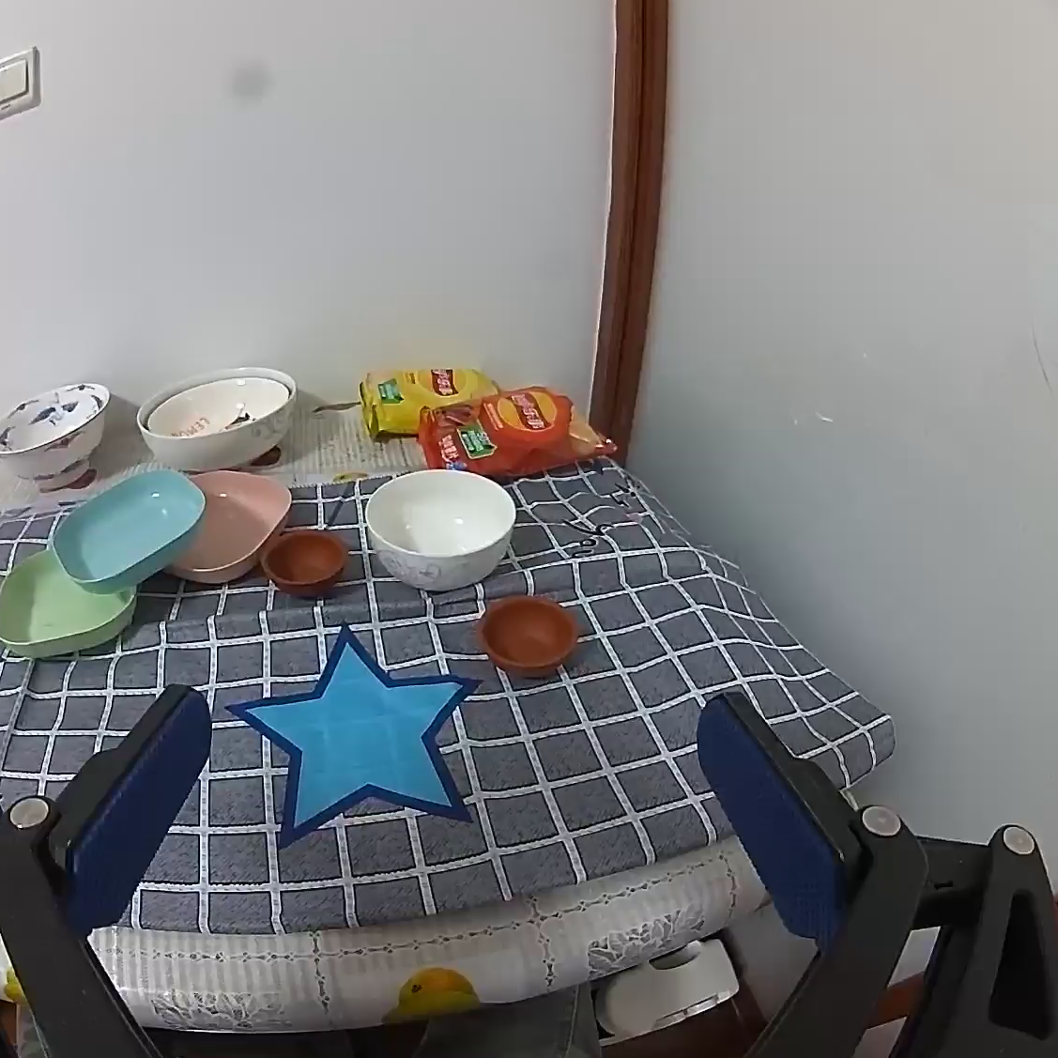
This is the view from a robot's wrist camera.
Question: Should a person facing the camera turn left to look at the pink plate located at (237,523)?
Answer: no

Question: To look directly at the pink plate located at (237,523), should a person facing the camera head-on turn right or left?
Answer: right

